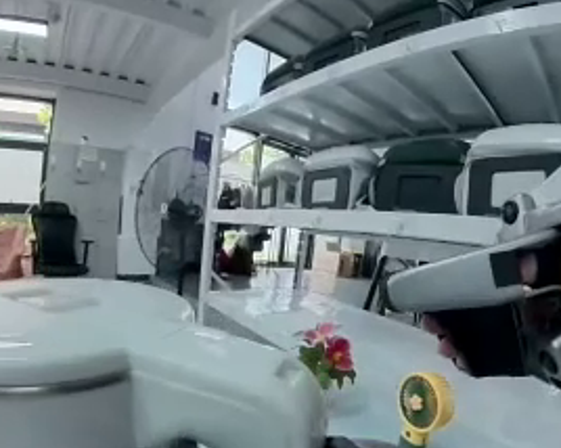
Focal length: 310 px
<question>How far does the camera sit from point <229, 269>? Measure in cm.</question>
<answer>Approximately 518 cm.</answer>
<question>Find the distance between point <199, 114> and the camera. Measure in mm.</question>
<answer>Approximately 4691 mm.</answer>
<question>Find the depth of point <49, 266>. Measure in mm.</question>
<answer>Approximately 2841 mm.</answer>
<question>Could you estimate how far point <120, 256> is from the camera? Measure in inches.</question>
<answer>Approximately 150 in.</answer>
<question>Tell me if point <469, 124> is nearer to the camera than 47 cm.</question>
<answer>No.</answer>
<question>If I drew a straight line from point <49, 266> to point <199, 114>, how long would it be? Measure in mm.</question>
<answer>Approximately 3038 mm.</answer>
